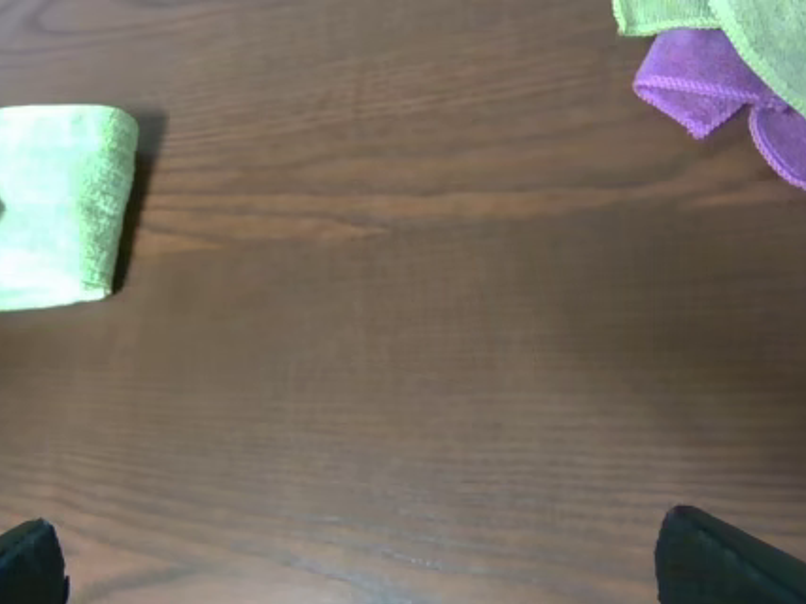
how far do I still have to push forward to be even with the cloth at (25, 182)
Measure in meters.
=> ~0.326 m.
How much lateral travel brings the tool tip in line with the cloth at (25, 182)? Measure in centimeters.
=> 20.9 cm left.
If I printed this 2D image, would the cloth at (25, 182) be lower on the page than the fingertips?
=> No.
